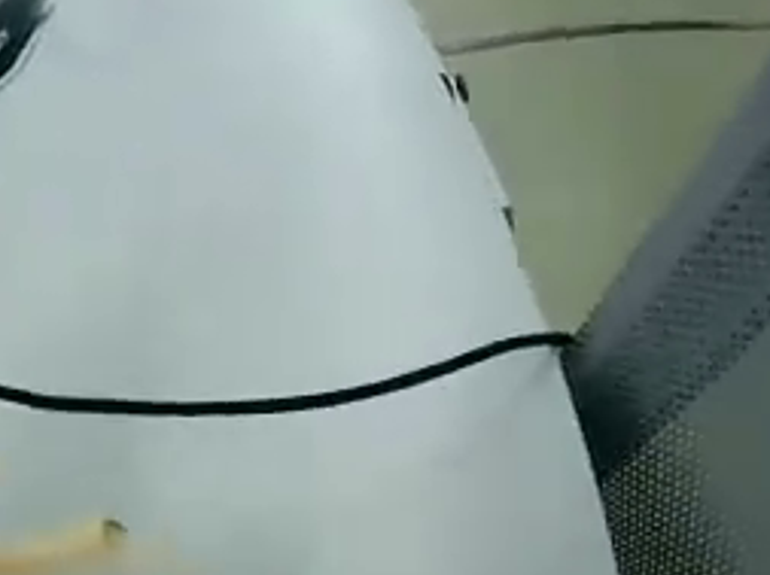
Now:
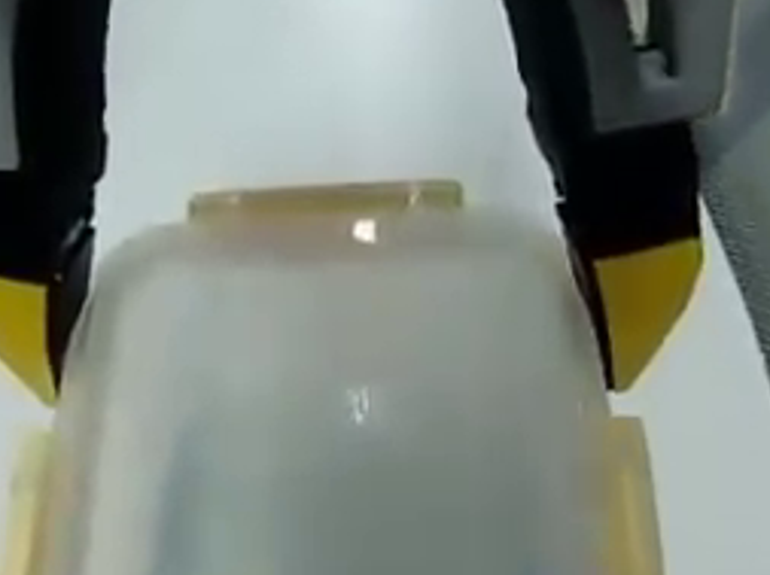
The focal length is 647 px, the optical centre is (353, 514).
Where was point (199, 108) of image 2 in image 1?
[41, 502]
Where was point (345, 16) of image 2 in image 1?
[177, 299]
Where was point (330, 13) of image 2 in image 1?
[162, 295]
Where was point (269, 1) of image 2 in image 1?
[103, 280]
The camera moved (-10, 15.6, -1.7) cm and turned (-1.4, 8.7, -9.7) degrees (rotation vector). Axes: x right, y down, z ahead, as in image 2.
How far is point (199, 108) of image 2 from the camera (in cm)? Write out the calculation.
Same point in image 1: (41, 502)
Lens distortion: too large to triangulate
Depth by eye ≈ 25.7 cm
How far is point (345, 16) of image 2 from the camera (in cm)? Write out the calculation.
Same point in image 1: (177, 299)
Lens distortion: too large to triangulate
Depth by eye ≈ 28.2 cm
